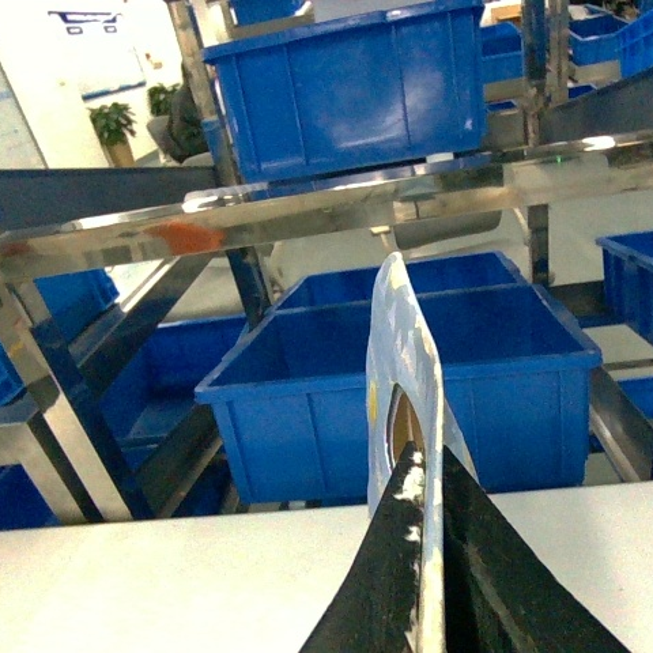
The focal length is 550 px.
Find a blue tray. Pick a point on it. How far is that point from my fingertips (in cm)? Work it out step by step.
Where the fingertips would meet: pixel (423, 461), depth ≈ 10.0 cm
Blue tray: pixel (370, 89), depth ≈ 67.6 cm
Ahead = object depth - fingertip depth = 67.6 - 10.0 = 57.6 cm
Right of the fingertips ≈ -1.6 cm
Down from the fingertips ≈ -33.1 cm
Total distance = √(ahead² + right² + down²) = √(57.6² + (-1.6)² + (-33.1)²) = 66.5 cm
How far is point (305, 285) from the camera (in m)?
1.216
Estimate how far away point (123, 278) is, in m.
0.969
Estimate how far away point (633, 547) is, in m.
0.508
